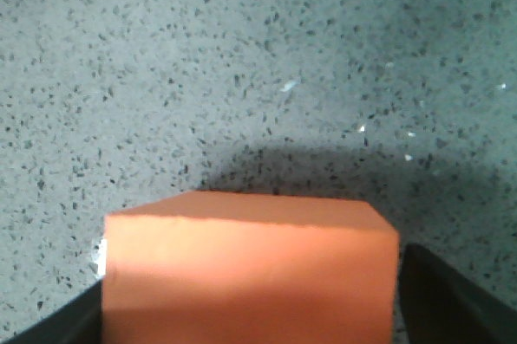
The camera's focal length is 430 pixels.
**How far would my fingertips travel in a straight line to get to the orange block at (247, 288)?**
Distance is 3.3 cm.

